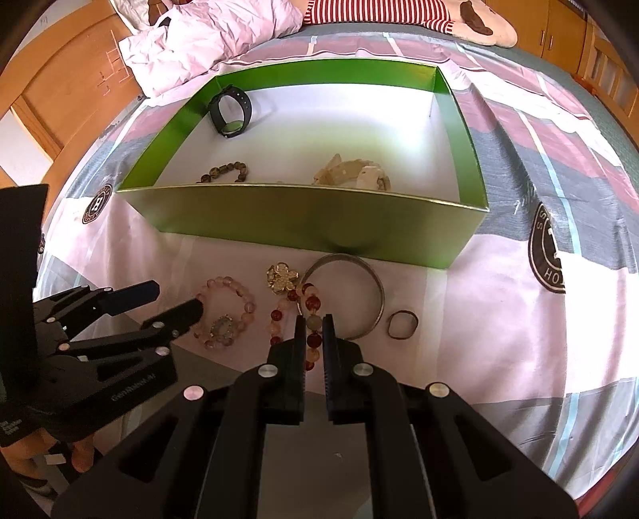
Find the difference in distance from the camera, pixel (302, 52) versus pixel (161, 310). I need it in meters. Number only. 0.219
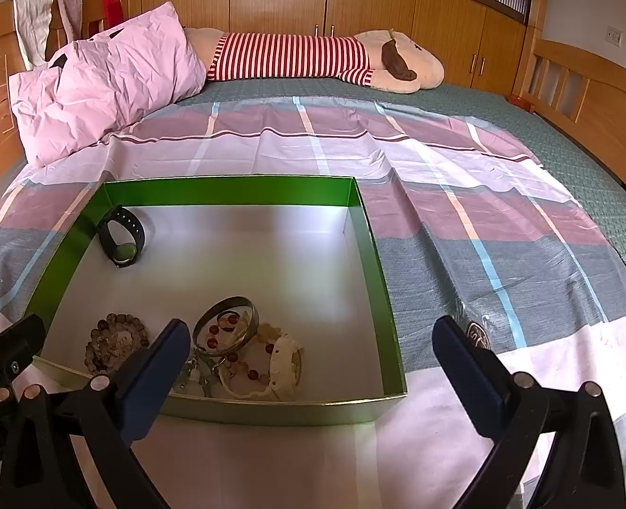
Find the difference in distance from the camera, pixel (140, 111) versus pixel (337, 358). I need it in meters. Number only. 0.313
